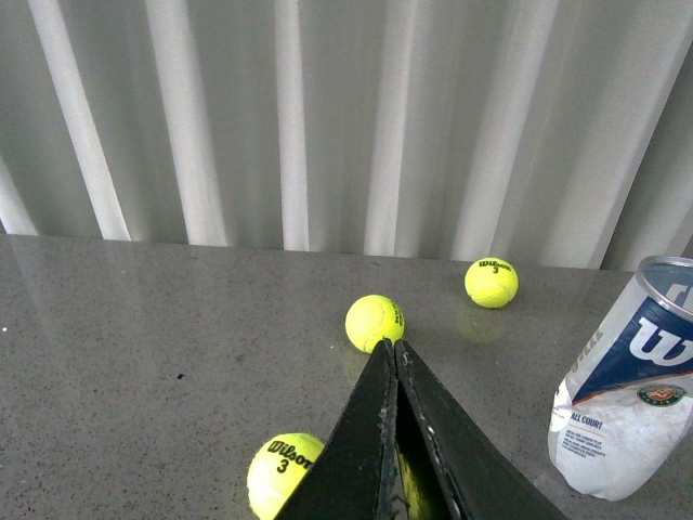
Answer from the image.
Prompt: what depth is the Wilson ball at column 492, row 282 at
Response: 56.8 cm

Prompt: For a two-finger grasp, how wide is the Wilson ball at column 492, row 282?
Response: 6.9 cm

